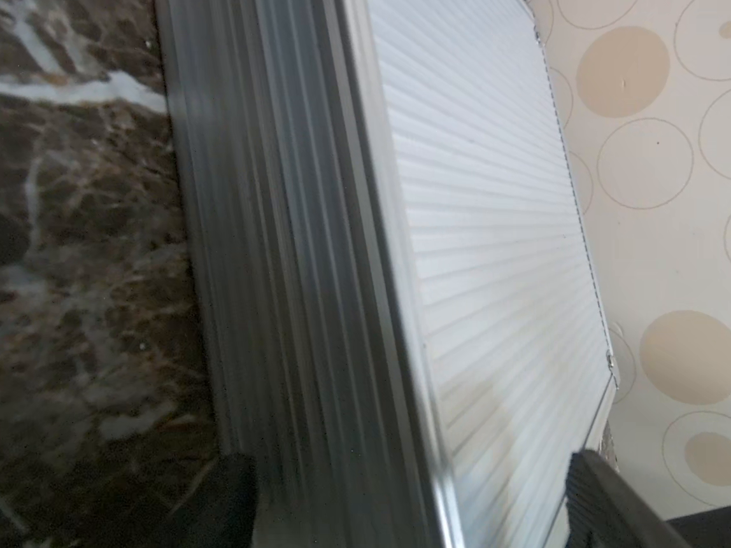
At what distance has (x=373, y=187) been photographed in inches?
3.12

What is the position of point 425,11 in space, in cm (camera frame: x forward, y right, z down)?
(11.8, 1.8, -7.2)

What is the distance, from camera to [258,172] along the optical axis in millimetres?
98

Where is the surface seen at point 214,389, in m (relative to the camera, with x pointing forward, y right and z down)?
(0.116, -0.037, 0.027)

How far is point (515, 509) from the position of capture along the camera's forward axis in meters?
0.106

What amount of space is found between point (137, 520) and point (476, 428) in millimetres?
75

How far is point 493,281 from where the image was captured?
0.124 meters

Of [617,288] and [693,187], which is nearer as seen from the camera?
[693,187]

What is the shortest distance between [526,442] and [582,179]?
50.6cm

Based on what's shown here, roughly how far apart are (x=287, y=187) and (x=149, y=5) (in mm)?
72

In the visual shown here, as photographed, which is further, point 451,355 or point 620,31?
point 620,31

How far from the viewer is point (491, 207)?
0.440 feet

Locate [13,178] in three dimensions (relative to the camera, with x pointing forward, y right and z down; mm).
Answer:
(91, -70, -18)

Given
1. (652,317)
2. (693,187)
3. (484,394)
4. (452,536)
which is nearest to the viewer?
(452,536)

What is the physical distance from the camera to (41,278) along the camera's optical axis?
93mm

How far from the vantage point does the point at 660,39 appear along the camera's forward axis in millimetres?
462

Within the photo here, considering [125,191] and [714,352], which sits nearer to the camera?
[125,191]

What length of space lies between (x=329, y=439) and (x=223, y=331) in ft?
0.127

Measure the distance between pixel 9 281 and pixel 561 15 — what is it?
0.640m

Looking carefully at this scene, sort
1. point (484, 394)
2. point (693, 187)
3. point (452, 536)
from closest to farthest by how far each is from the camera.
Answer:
1. point (452, 536)
2. point (484, 394)
3. point (693, 187)

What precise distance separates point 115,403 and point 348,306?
2.20 inches

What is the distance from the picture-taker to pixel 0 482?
8.5 centimetres

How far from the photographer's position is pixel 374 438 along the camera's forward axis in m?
0.083
